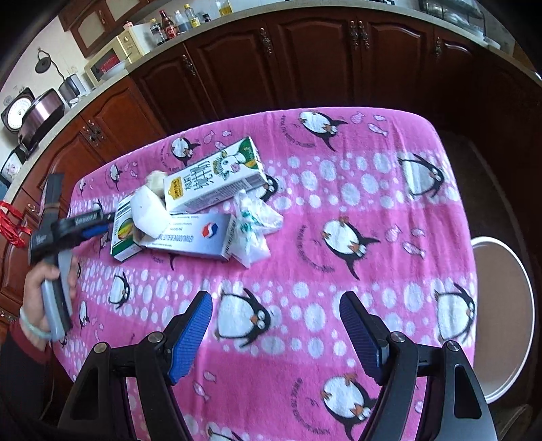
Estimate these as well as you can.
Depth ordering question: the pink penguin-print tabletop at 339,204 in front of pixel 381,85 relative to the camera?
Yes.
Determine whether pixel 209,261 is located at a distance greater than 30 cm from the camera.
No.
